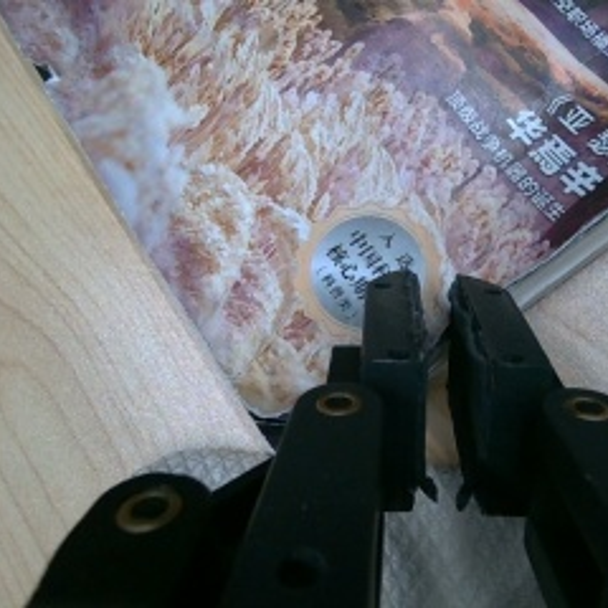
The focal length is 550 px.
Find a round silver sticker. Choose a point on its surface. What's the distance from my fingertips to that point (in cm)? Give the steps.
Where the fingertips would meet: pixel (430, 335), depth ≈ 11.2 cm
Round silver sticker: pixel (366, 247), depth ≈ 11.8 cm
Ahead = object depth - fingertip depth = 11.8 - 11.2 = 0.6 cm
Right of the fingertips ≈ -1.3 cm
Down from the fingertips ≈ -1.9 cm
Straight-line distance = sqrt(ahead^2 + right^2 + down^2) = sqrt(0.6^2 + (-1.3)^2 + (-1.9)^2) = 2.4 cm
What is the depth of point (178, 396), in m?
0.122
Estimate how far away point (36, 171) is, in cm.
13.8
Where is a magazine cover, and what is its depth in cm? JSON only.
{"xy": [333, 143], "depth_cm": 12.2}
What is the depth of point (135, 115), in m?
0.130
